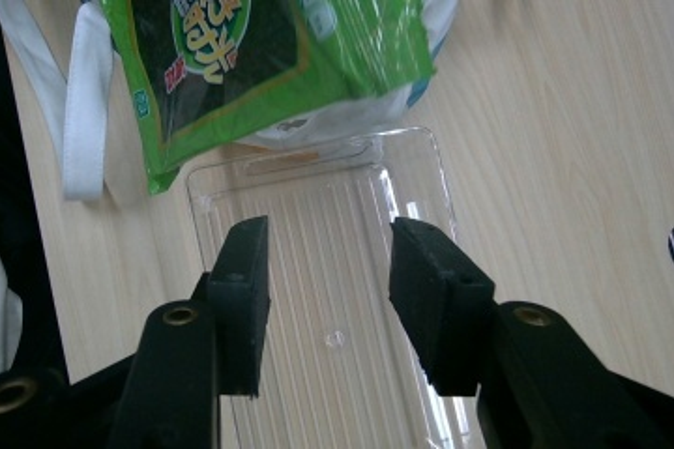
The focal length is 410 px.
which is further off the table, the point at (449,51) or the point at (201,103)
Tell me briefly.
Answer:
Of the point at (449,51) and the point at (201,103), the point at (201,103) is higher.
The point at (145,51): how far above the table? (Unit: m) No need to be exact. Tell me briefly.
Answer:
Relative to the table, the height of the point at (145,51) is 0.13 m.
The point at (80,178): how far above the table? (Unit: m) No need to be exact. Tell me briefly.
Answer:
Relative to the table, the height of the point at (80,178) is 0.05 m.
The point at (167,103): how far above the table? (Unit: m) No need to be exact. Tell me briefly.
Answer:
Relative to the table, the height of the point at (167,103) is 0.14 m.
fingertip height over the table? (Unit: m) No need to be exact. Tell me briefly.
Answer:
The fingertips are 0.20 m off the table.
